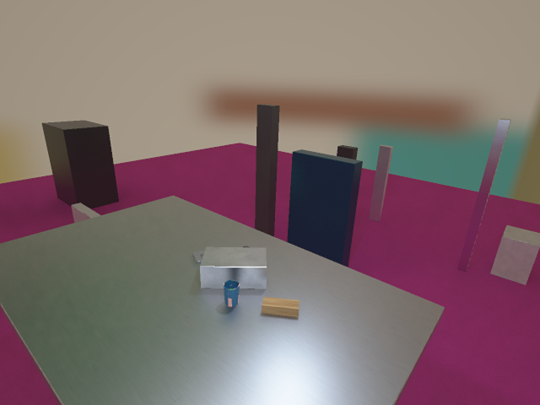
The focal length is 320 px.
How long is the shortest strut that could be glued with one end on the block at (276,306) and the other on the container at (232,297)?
6 cm
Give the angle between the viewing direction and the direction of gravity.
69 deg
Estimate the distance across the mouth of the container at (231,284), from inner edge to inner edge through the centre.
4 cm
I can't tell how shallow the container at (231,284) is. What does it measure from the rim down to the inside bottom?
5 cm
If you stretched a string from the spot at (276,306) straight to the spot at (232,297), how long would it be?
11 cm
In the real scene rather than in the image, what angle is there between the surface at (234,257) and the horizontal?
0 deg
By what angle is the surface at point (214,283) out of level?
90 deg
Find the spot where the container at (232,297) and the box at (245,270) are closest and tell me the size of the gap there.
4 cm
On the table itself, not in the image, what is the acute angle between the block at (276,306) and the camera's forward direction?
84 deg
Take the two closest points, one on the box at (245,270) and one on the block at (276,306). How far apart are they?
6 cm
